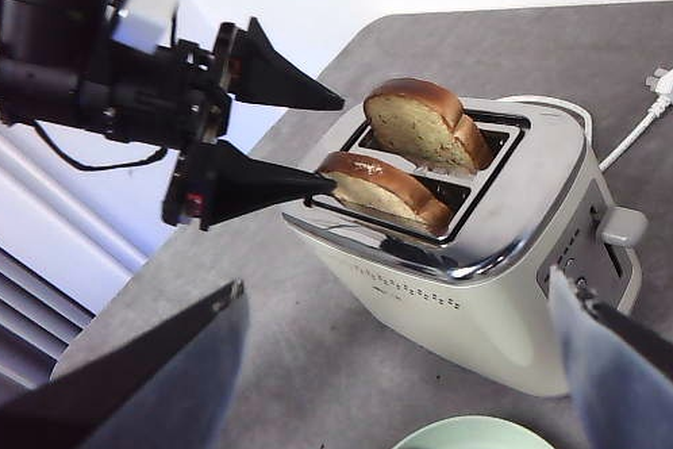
To line the gripper up with the toaster, it needs to move 36 mm right.
To line the gripper up with the bread at <418, 119>, it needs to move 12 mm right.
Ignoring sideways offset, the bread at <418, 119> is ahead of the fingertips along the approach axis by 328 mm.
